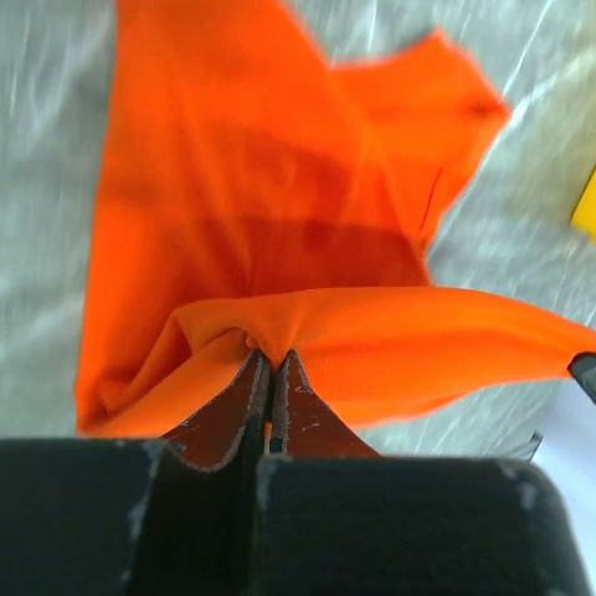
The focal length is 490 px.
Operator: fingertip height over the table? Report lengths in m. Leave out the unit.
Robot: 0.110
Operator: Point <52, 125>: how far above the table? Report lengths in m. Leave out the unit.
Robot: 0.000
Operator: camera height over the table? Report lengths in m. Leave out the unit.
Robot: 0.206
